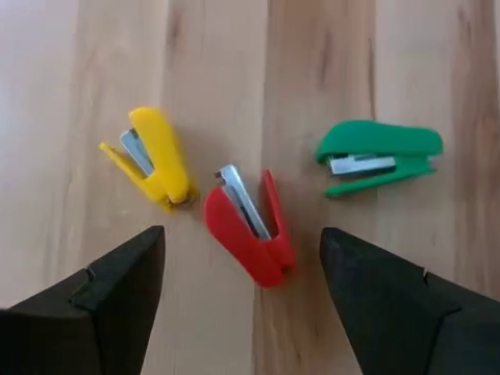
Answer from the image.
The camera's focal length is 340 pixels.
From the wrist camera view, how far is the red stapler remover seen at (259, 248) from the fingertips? Measured at the fingertips, my distance to the red stapler remover seen at (259, 248) is 0.6cm.
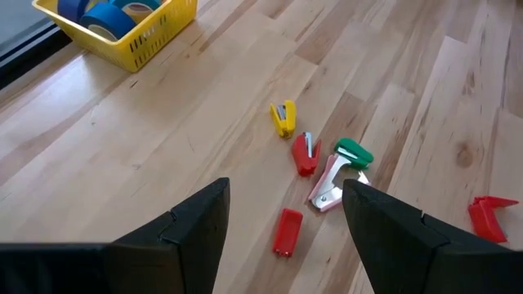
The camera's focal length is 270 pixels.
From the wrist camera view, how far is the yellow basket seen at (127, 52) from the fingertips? Measured at the fingertips, my distance to the yellow basket seen at (127, 52) is 25.6cm.
